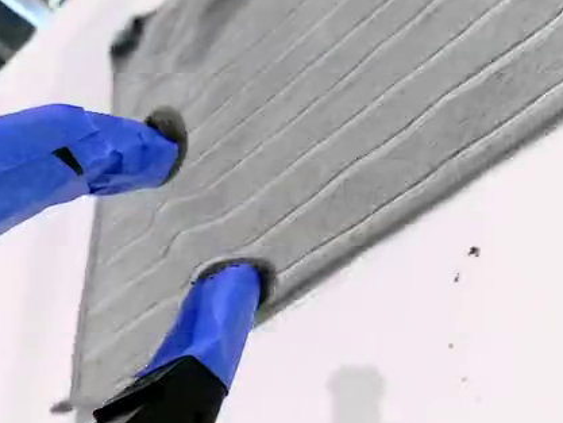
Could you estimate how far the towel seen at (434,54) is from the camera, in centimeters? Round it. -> 21 centimeters
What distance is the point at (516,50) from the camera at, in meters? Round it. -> 0.18 meters
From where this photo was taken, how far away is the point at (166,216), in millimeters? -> 270 millimeters
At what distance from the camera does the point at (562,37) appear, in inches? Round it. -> 7 inches
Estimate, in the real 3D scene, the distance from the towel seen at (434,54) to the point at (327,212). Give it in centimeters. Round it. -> 6 centimeters
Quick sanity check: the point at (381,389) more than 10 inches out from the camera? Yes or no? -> no
